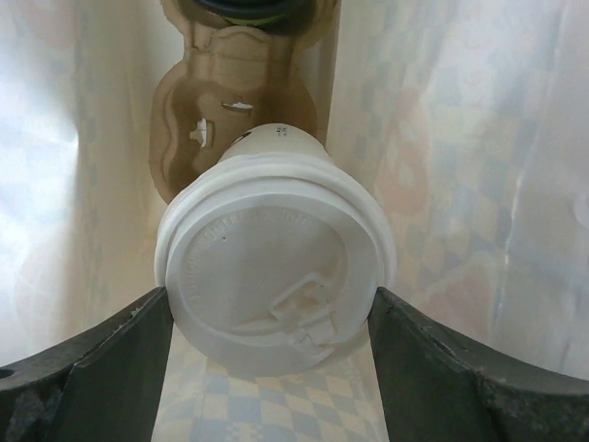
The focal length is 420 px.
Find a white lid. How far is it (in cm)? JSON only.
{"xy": [275, 262], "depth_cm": 14.1}
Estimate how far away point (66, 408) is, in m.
0.072
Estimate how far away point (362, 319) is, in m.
0.148
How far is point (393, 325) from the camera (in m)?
0.117
